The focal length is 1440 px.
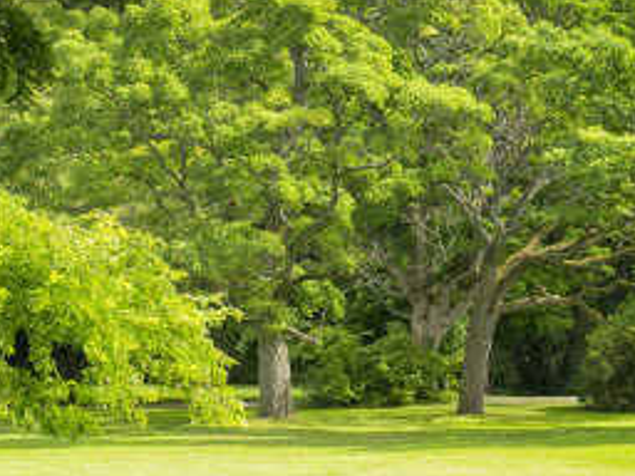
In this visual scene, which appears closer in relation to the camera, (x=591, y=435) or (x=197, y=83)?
(x=591, y=435)

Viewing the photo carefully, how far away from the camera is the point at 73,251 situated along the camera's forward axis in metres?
13.4

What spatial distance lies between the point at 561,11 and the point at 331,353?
49.9 ft

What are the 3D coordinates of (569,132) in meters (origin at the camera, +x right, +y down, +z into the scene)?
(6.68, -2.79, 38.04)

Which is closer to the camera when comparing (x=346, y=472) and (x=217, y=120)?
(x=346, y=472)

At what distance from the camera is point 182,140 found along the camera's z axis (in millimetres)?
39397

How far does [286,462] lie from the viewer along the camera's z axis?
1053 inches

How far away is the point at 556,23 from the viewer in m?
45.1

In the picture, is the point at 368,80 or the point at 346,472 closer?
the point at 346,472

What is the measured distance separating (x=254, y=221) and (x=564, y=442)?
13.4m

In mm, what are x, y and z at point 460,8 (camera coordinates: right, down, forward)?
(4040, -6497, 40716)

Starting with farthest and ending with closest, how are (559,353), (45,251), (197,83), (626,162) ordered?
(559,353) → (197,83) → (626,162) → (45,251)

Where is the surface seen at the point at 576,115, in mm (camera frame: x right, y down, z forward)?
(7133, -3378, 39482)

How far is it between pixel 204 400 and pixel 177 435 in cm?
2258

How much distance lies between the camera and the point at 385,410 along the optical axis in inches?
1919

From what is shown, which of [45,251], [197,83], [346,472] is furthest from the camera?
[197,83]

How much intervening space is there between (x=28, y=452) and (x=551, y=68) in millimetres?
17051

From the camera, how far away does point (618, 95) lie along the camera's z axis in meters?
36.2

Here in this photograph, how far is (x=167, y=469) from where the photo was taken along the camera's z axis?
2555 centimetres

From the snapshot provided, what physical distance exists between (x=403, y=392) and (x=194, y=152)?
15792mm

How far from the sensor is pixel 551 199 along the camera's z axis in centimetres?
4367

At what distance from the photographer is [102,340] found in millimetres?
13548

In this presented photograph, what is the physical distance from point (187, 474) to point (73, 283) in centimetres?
1185
